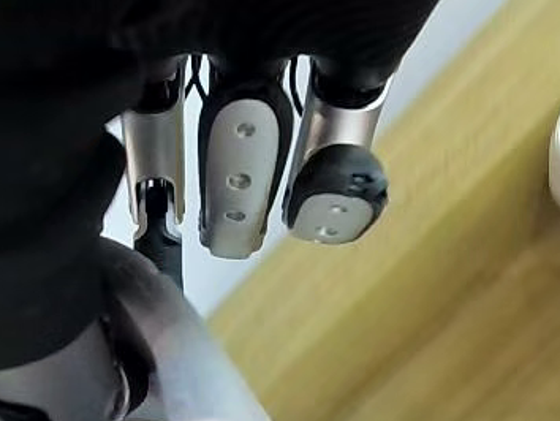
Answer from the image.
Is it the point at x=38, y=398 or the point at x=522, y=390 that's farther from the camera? point at x=522, y=390
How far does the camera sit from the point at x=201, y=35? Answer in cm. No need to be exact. 7
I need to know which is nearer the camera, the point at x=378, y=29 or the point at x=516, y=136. point at x=378, y=29
